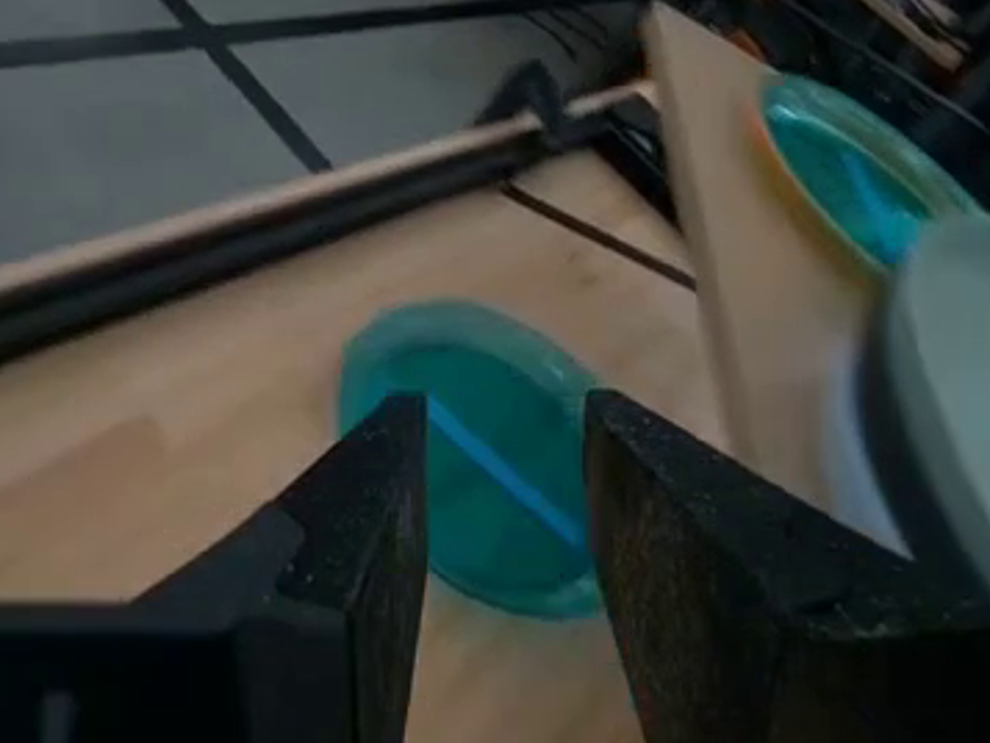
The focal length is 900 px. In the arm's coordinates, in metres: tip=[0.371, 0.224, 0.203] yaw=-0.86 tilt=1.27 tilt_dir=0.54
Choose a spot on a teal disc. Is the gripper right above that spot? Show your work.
Teal disc: at (472, 456)
Where the gripper would land: below the image
Offset right in the image ≈ 0.114 m
Offset up in the image ≈ 0.188 m
Image right, in the arm's axes = (cos(yaw), sin(yaw)) = (cos(-0.86), sin(-0.86)) = (0.652, -0.758)
Image up, in the arm's axes = (-sin(yaw), cos(yaw)) = (0.758, 0.652)
Move = offset right × image right + offset up × image up = 0.114 × (0.652, -0.758) + 0.188 × (0.758, 0.652) = (0.217, 0.036) m
Target = tip + move = (0.371, 0.224) + (0.217, 0.036) = (0.588, 0.260) m
Length of the move = √(0.217² + 0.036²) = 0.220 m
Lined up (within 0.02 m)? 0.220 ≥ 0.02, so no
